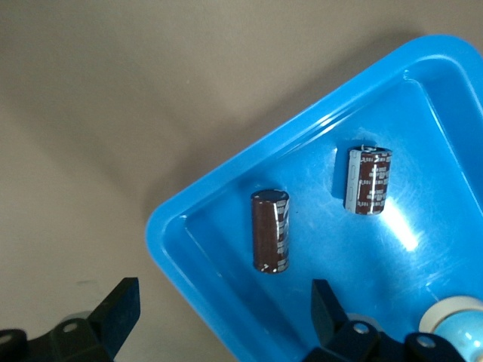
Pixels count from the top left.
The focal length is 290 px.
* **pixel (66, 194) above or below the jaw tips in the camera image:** above
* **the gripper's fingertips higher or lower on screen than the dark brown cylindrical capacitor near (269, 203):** lower
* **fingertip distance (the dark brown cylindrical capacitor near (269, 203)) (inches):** 2.9
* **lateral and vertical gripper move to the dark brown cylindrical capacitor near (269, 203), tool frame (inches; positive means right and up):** 1.1, 1.7
